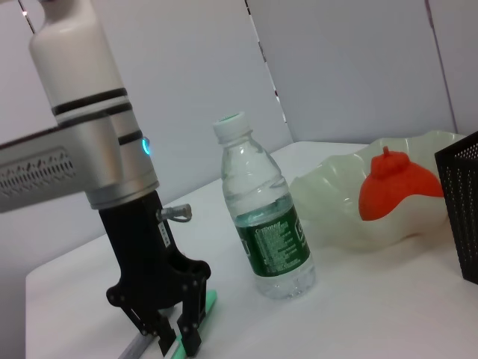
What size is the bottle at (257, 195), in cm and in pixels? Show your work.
True size ≈ 17.6 cm
Edge pixels: (228, 117), (295, 296)
Size in pixels = √((295 - 228)² + (296 - 117)²) = 191 px
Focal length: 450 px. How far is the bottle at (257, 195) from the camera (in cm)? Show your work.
Distance from the camera = focal length × true size / size in pixels = 450 × 17.6 / 191 = 41.5 cm
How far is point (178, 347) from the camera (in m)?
0.385
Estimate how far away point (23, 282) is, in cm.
80.2
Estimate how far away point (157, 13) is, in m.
0.839
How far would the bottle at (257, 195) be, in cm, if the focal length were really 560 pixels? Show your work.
Distance from the camera = focal length × true size / size in pixels = 560 × 17.6 / 191 = 51.6 cm
